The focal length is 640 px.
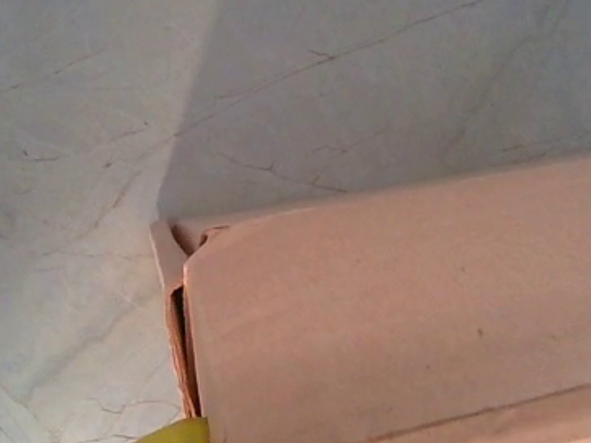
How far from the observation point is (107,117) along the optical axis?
7.37 inches

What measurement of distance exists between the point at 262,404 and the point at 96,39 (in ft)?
0.471

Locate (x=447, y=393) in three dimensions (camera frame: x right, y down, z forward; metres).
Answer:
(0.017, 0.020, 0.077)

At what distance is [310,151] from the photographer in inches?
7.97

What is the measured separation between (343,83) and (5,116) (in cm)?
10.4

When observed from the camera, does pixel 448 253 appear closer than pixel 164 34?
Yes

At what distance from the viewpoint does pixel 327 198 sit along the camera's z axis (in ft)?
0.669

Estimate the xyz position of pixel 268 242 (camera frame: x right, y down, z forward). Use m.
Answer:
(-0.004, 0.003, 0.098)

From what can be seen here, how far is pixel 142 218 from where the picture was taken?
191mm

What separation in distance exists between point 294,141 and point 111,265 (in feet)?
0.225

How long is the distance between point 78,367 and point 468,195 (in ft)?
0.447

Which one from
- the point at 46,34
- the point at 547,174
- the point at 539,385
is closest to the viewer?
the point at 539,385

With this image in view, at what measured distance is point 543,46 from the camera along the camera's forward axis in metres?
0.218

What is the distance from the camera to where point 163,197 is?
193mm

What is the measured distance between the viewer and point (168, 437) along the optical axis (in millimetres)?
82

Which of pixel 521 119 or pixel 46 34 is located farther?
pixel 521 119

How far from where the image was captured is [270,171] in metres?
0.200

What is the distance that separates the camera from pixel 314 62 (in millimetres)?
201

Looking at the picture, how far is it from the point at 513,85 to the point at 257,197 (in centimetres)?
9.2

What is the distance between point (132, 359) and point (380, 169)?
3.87 inches

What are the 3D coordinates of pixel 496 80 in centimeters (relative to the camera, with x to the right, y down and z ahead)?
(6.4, -4.6, 21.5)

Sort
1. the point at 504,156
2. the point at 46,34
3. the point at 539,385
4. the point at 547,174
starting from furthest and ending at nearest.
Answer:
the point at 504,156 > the point at 46,34 > the point at 547,174 > the point at 539,385

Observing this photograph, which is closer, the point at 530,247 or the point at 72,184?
the point at 530,247
